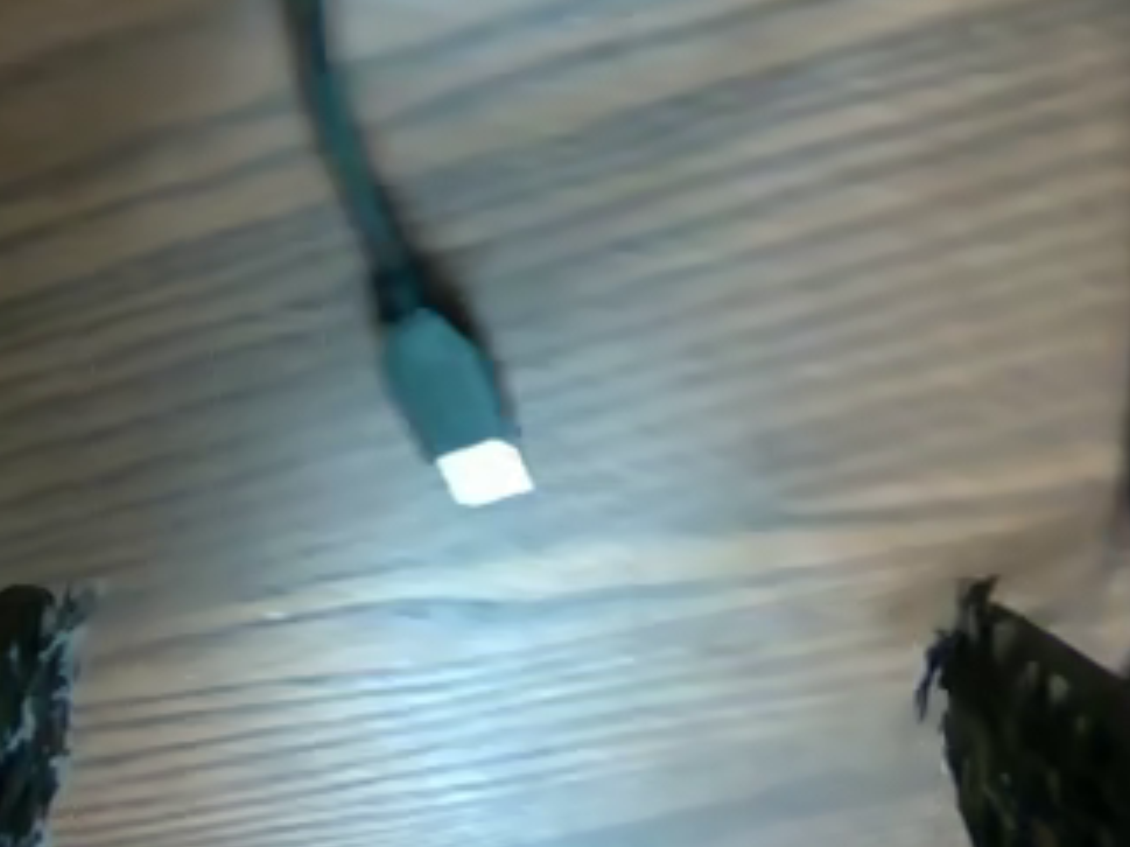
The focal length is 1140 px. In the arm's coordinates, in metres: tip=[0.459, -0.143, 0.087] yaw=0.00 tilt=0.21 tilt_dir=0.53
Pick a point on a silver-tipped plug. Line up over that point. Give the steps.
Silver-tipped plug: pixel (481, 460)
Spot straight below the gripper: (414, 272)
Gap right in the image ~ 0.010 m
Gap up in the image ~ -0.034 m
Image right, in the arm's axes = (cos(yaw), sin(yaw)) = (cos(0.00), sin(0.00)) = (1.000, 0.000)
Image up, in the arm's axes = (-sin(yaw), cos(yaw)) = (0.000, 1.000)
Move = gap right * image right + gap up * image up = 0.010 * (1.000, 0.000) + (-0.034) * (0.000, 1.000) = (0.010, -0.034) m
Goal = tip + move = (0.459, -0.143) + (0.010, -0.034) = (0.469, -0.177) m
Length of the move = sqrt(0.010**2 + (-0.034)**2) = 0.035 m
Already lined up (within 0.02 m)? 0.035 >= 0.02, so no
